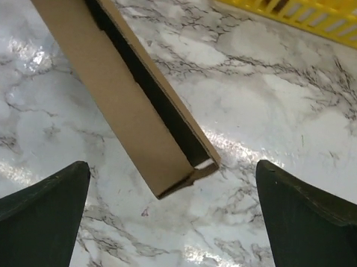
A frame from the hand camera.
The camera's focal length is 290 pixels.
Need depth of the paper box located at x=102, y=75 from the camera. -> About 0.184 m from the camera.
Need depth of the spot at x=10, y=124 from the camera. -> About 0.306 m from the camera.
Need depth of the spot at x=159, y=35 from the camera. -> About 0.322 m from the camera.
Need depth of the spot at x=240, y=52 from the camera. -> About 0.328 m from the camera.
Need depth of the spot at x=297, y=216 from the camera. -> About 0.094 m from the camera.
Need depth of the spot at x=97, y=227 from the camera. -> About 0.307 m from the camera.
